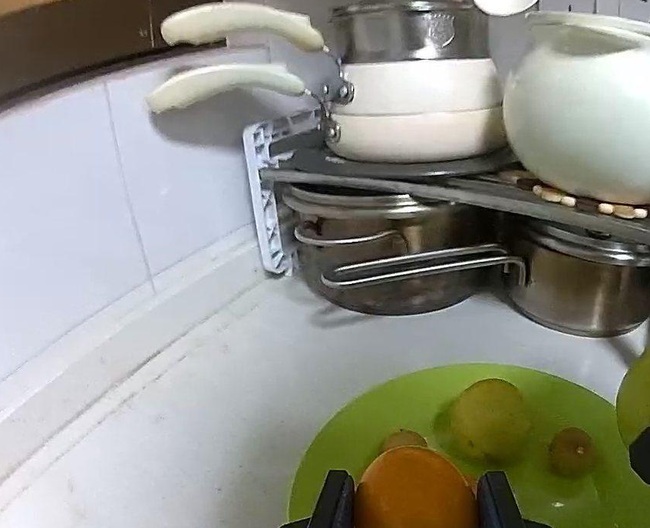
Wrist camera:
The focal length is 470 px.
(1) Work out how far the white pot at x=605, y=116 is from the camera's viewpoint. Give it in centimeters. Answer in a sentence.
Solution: The depth is 24.7 centimetres.
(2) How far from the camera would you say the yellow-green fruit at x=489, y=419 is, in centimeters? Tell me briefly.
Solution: 23.8 centimetres from the camera.
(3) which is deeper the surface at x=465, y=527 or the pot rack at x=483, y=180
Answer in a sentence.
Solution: The pot rack at x=483, y=180 is the more distant one.
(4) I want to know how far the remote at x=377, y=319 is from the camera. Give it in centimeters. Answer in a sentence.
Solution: I don't see a remote.
